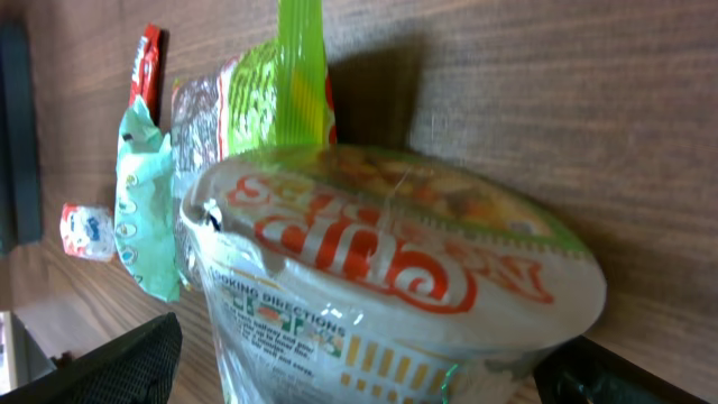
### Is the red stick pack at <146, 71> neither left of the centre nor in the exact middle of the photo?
no

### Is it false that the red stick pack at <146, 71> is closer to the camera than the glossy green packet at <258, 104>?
yes

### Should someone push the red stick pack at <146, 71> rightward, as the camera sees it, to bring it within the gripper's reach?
yes

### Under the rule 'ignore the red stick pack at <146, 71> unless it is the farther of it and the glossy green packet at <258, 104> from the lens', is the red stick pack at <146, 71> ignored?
no

